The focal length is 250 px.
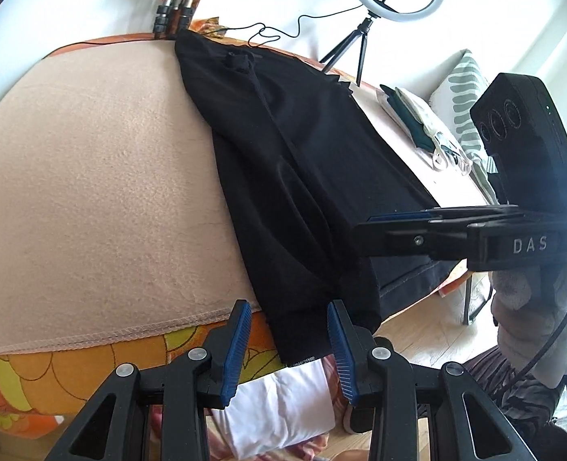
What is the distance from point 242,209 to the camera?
0.549 feet

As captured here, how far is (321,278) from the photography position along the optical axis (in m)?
0.158

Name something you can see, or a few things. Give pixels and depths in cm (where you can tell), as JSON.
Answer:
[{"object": "small tripod", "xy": [364, 26]}, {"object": "beige blanket", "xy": [91, 175], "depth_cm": 14.2}, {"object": "black garment", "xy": [294, 167], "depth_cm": 21.3}]

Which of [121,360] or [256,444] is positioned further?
[256,444]

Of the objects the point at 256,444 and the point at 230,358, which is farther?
the point at 256,444

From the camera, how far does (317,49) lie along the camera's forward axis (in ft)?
1.844

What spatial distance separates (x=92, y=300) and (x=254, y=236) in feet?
0.355

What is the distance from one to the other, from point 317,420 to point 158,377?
0.487 metres

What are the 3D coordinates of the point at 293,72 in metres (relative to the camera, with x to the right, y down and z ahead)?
(0.017, -0.298, 0.398)

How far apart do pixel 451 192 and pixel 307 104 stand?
32.3 cm

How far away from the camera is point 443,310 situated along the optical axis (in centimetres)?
77.1

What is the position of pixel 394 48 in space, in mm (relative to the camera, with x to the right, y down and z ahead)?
(360, -610, 600)

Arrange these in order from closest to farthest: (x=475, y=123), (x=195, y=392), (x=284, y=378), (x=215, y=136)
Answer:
(x=195, y=392), (x=475, y=123), (x=215, y=136), (x=284, y=378)

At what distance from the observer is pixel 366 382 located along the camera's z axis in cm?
6.0

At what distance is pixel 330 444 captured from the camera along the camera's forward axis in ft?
1.229

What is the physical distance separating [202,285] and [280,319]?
48mm

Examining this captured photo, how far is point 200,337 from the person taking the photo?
0.116 metres

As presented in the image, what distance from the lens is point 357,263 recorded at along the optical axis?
15.8 cm
